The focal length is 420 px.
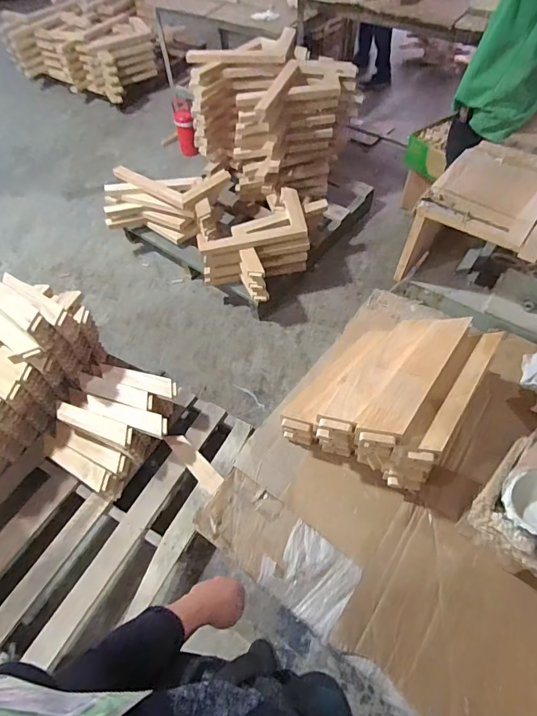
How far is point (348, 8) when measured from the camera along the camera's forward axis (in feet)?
5.561

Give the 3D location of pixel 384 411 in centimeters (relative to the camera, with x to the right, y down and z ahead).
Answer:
(18.3, 8.5, 66.6)

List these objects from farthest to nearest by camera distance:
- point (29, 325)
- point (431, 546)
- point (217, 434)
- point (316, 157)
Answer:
point (316, 157) > point (217, 434) > point (29, 325) > point (431, 546)

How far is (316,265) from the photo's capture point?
191.1 cm

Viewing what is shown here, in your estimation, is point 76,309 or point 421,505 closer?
point 421,505

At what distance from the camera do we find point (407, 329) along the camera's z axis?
77.3 cm

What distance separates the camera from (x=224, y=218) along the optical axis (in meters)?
2.072

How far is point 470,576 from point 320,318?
48.43 inches

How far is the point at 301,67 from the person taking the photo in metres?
1.709

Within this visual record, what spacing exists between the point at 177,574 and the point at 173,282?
1.209m

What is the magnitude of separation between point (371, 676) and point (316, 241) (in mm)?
1551

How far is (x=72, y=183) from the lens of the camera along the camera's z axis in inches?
88.01

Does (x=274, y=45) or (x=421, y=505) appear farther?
(x=274, y=45)

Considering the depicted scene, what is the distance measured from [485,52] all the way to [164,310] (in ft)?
4.627

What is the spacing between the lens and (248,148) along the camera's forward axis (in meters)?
1.827

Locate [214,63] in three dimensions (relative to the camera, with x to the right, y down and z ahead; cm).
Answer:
(-22.4, -123.1, 175.9)

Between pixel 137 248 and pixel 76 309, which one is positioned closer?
pixel 76 309

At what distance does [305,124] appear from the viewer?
180.3cm

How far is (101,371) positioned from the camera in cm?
144.7

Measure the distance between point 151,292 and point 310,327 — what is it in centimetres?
74.7

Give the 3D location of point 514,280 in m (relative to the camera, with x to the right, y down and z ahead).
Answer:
(0.524, -0.165, 0.897)

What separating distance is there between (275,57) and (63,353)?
1494 mm

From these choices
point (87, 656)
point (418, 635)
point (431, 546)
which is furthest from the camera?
point (431, 546)
